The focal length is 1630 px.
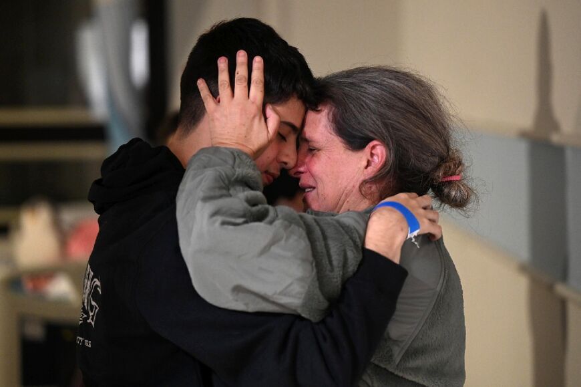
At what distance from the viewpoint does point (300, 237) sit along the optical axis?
2287 mm

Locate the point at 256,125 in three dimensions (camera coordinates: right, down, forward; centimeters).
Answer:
(-5, -10, 252)

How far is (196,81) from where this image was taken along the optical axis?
273 centimetres

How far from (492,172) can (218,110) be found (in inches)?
55.6

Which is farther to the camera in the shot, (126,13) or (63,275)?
(126,13)

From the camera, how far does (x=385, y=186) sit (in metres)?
2.92

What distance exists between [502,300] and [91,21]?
29.7ft

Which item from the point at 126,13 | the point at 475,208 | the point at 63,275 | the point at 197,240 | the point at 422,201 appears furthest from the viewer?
the point at 126,13

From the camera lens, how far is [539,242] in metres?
3.67

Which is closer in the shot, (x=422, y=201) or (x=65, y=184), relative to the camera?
(x=422, y=201)

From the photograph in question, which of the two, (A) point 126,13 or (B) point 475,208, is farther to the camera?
(A) point 126,13

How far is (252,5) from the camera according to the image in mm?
10492

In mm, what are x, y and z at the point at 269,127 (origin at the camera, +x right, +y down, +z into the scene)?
(-33, -105, 2574)

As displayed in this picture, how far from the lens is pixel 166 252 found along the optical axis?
2389 millimetres

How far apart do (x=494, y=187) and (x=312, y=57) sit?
2.13ft

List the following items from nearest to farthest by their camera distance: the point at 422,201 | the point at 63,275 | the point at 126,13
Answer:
1. the point at 422,201
2. the point at 63,275
3. the point at 126,13

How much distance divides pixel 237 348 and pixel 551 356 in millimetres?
1407

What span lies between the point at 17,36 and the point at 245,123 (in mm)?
10088

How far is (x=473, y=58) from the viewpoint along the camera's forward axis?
366cm

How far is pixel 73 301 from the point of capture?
26.2 feet

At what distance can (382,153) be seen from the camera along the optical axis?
285 centimetres

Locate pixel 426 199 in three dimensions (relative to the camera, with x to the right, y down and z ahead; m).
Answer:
(0.22, 0.01, 2.65)

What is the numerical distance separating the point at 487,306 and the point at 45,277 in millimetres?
4959
